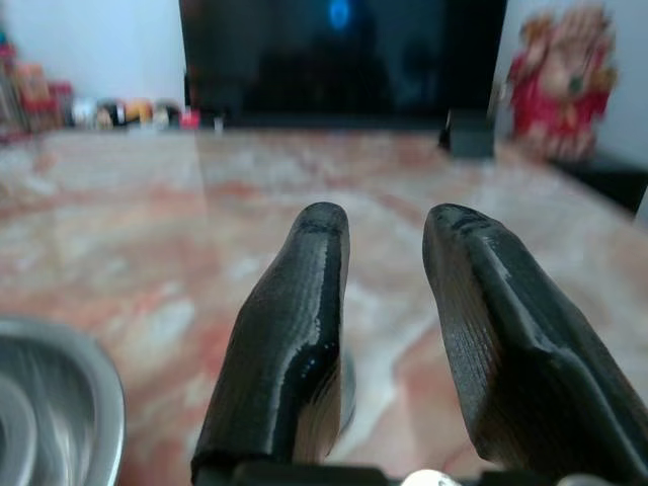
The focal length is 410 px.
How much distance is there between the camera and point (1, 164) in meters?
0.567

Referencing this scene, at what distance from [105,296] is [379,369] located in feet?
0.606

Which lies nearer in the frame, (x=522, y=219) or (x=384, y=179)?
(x=522, y=219)

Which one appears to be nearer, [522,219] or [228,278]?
[228,278]

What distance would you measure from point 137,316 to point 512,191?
409 mm

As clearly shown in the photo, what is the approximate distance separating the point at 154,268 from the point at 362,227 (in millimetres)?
175

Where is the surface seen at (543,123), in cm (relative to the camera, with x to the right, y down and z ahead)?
(65.1, -35.0, 123.0)

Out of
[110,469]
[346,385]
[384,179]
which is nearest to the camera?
[110,469]

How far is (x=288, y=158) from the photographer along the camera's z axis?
59.3 centimetres

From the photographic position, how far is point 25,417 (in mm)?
134

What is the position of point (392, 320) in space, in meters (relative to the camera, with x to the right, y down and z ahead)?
(0.040, 0.048, 0.247)

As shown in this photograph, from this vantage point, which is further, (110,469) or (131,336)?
(131,336)

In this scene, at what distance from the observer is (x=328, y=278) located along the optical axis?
2.57 inches

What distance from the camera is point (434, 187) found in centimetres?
47.5

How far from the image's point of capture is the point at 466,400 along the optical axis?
7.4 cm

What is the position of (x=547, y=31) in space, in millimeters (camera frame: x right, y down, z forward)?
(638, -599, 1183)

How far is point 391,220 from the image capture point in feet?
1.258

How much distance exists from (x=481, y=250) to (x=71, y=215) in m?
0.427

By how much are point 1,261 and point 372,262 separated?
0.929ft

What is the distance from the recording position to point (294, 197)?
440mm

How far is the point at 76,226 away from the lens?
1.224ft

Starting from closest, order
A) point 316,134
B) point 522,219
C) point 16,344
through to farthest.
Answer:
1. point 16,344
2. point 522,219
3. point 316,134

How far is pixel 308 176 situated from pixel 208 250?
0.217 m
